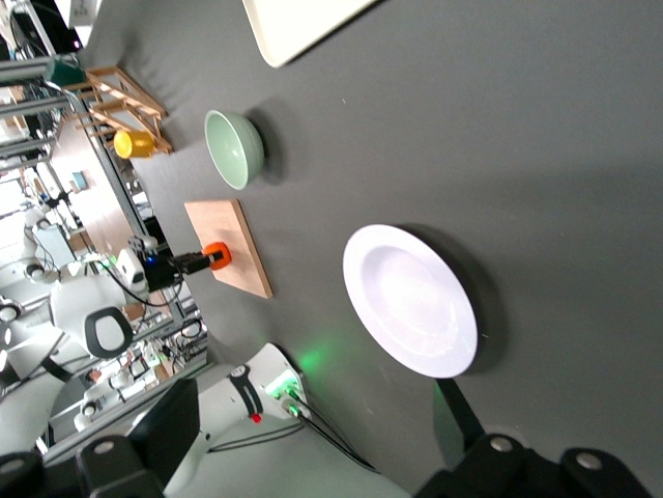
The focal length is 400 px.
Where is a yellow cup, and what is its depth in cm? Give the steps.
Location: (132, 144)
Opposite edges: (114, 144), (154, 144)
Size in the image = 154 − 114 = 40 px
Physical size ≈ 9.9 cm
Distance from the camera = focal length × physical size / size in the image = 400 × 9.9 / 40 = 99.0 cm
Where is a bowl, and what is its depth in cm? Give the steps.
Location: (233, 161)
Opposite edges: (217, 111), (252, 180)
Size in the image = √((252 − 217)² + (180 − 111)²) = 77 px
Physical size ≈ 12.4 cm
Distance from the camera = focal length × physical size / size in the image = 400 × 12.4 / 77 = 64.4 cm
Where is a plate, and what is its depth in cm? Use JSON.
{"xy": [408, 298], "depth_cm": 54.3}
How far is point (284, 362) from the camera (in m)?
1.016
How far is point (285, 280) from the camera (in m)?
0.848
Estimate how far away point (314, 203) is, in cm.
64.0
